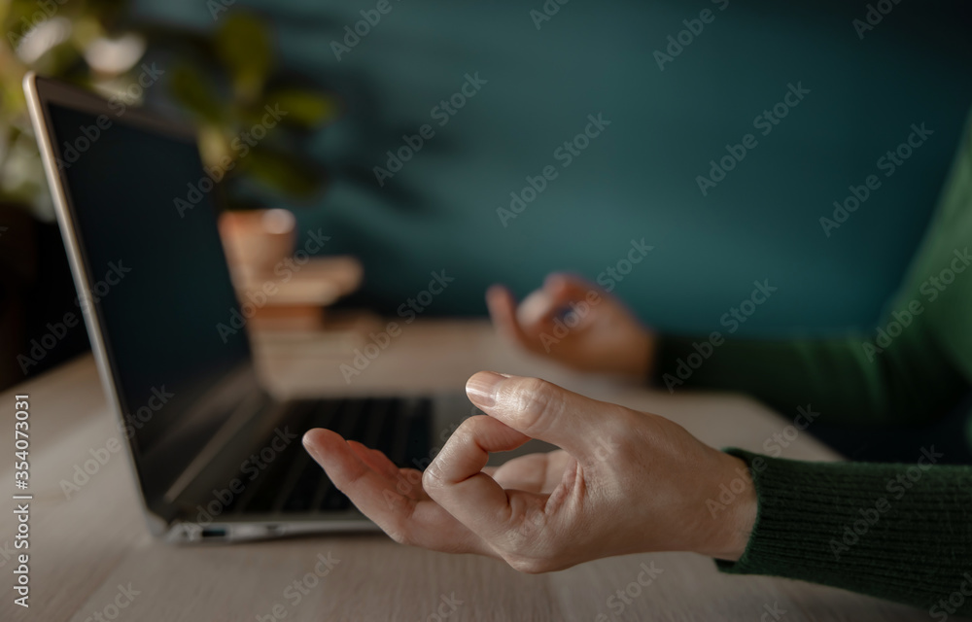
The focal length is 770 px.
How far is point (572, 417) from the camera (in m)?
0.25
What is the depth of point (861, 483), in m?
0.28
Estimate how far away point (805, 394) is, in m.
0.53
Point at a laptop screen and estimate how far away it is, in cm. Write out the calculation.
Pixel: (150, 272)
Edges: (112, 115), (190, 459)
Size in pixels = sqrt((190 - 112)**2 + (459 - 115)**2) = 353 px
True size ~ 16.1 cm
Depth = focal length * true size / size in pixels = 770 * 16.1 / 353 = 35.1 cm
